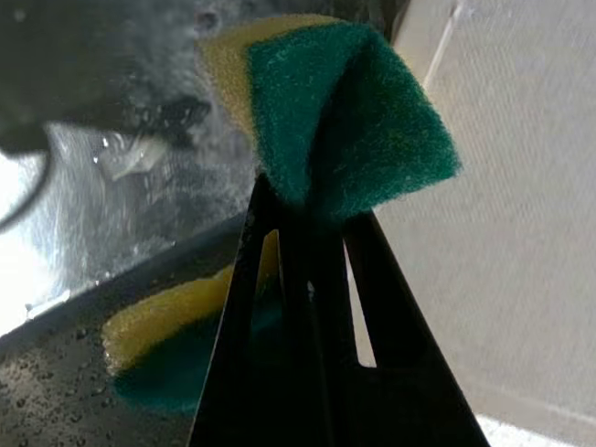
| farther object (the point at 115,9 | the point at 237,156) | The point at 237,156 |
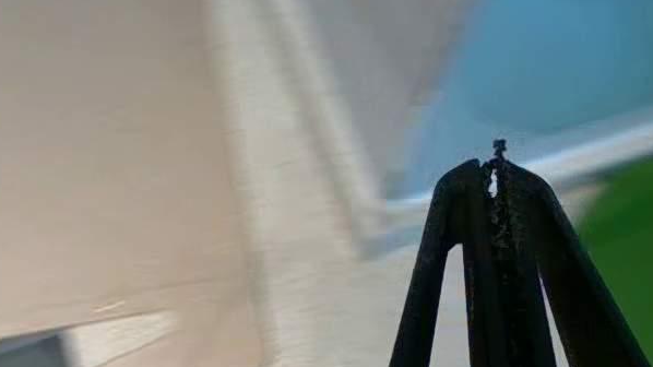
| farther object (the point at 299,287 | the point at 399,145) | The point at 299,287 |
